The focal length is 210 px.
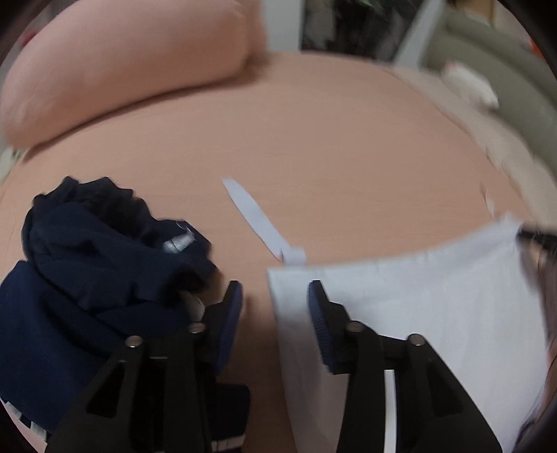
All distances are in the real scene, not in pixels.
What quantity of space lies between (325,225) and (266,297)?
0.254 feet

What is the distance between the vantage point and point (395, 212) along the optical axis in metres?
0.188

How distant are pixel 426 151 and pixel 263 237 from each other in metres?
0.300

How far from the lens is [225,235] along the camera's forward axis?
169mm

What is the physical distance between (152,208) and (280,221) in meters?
0.122

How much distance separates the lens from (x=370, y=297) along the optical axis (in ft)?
0.468

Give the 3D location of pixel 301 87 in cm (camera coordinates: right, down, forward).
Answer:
(5.8, -29.2, 35.8)

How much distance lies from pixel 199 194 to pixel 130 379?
0.169 metres

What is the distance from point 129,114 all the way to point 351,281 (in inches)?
18.76

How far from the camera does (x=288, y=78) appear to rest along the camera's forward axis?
39.4 centimetres

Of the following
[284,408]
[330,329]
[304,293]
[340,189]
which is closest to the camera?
[330,329]

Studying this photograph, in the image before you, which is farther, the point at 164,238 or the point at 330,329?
the point at 164,238

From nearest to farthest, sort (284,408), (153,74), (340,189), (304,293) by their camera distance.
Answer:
1. (284,408)
2. (304,293)
3. (340,189)
4. (153,74)

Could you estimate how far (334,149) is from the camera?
0.780 ft

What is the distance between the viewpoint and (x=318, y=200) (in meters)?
0.191

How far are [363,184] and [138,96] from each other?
46.3cm

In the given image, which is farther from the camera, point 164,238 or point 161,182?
point 161,182

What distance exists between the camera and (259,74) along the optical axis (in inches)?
16.20

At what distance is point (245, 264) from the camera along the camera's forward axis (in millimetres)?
156

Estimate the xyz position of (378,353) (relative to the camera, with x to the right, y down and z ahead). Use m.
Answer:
(0.037, 0.042, 0.060)

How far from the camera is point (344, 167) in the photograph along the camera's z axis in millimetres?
219

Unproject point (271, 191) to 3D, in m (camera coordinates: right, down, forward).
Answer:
(-0.002, -0.039, 0.195)
